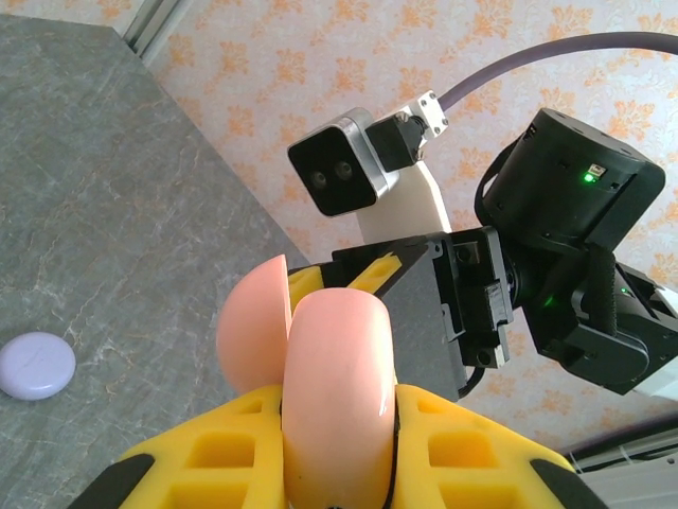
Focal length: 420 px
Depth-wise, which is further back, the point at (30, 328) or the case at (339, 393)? the point at (30, 328)
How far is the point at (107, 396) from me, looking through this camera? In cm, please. 33.7 centimetres
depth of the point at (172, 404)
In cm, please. 37.5 centimetres
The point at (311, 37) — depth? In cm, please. 59.8 centimetres
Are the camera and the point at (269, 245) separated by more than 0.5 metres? yes
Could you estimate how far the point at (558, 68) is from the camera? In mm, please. 529 millimetres
